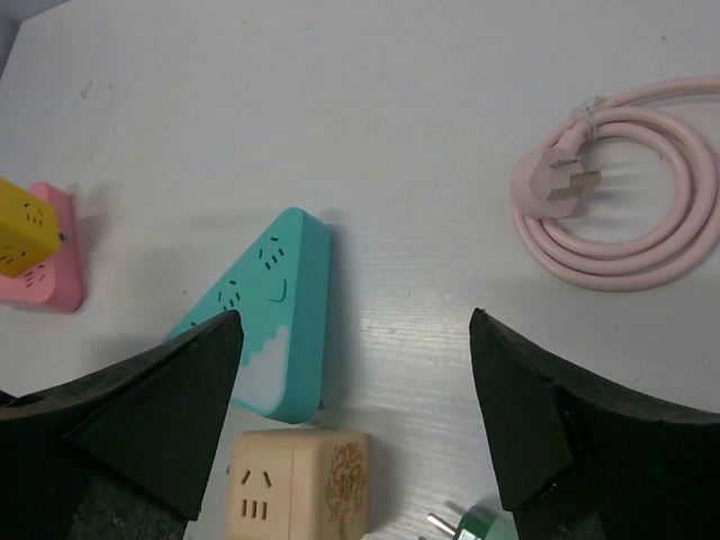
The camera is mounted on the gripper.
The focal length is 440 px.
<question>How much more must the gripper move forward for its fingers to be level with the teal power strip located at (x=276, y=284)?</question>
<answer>Counting only the direction the gripper points, the teal power strip located at (x=276, y=284) is ahead of the jaw tips by 0.09 m.</answer>
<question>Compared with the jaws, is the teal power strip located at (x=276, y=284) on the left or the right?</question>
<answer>The lateral correction needed for the teal power strip located at (x=276, y=284) is to the left.</answer>
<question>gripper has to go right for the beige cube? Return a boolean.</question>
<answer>False</answer>
